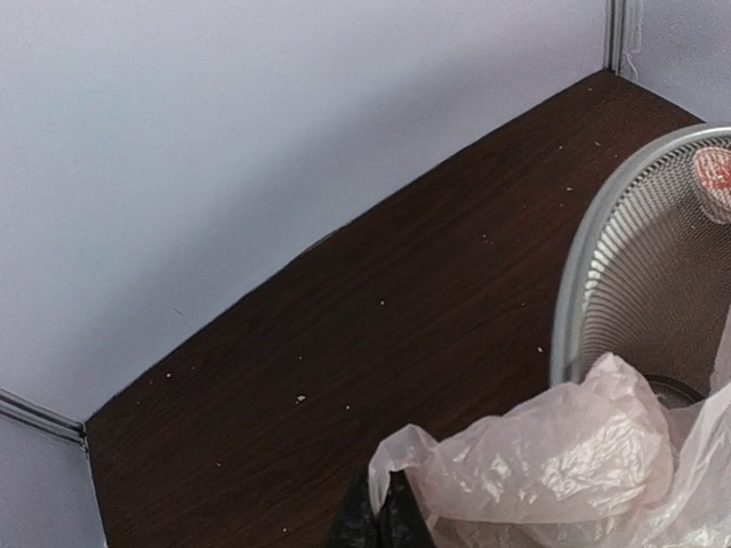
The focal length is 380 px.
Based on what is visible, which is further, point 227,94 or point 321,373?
point 321,373

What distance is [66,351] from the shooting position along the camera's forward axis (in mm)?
400

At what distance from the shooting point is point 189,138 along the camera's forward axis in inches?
13.55

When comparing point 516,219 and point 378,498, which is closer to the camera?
point 378,498

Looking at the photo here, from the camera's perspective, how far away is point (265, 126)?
1.246ft

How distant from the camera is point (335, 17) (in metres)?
0.334

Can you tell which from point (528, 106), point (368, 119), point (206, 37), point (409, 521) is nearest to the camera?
point (409, 521)

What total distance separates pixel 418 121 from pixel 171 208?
0.327 metres

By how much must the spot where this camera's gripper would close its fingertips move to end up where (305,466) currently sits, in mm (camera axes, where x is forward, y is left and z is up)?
(260, 71, -128)

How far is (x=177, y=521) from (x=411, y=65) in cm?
61.2

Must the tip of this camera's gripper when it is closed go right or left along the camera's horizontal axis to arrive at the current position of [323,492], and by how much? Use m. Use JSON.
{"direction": "left", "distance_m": 0.051}

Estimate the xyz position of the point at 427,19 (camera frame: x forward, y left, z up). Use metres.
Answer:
(0.381, -0.063, 0.318)

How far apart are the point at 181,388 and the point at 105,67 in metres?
0.387

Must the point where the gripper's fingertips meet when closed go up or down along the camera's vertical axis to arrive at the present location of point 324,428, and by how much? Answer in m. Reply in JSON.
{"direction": "down", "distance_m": 0.092}

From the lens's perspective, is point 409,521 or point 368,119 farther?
point 368,119

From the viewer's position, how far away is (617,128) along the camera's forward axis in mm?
474

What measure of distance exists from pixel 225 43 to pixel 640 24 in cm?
69.8

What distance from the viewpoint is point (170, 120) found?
321mm

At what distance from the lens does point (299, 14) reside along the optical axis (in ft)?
1.034

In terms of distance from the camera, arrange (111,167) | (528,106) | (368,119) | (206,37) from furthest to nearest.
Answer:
(528,106), (368,119), (111,167), (206,37)

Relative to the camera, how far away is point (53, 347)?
385mm

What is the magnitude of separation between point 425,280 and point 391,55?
0.269m

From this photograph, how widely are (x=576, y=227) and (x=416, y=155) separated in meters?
0.235

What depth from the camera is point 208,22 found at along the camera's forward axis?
27.8 centimetres

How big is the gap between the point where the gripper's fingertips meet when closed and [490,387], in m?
0.279

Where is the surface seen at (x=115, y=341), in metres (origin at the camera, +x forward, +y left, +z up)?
(0.439, 0.353, -0.076)

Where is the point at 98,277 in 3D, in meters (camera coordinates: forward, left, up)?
(0.375, 0.328, 0.010)
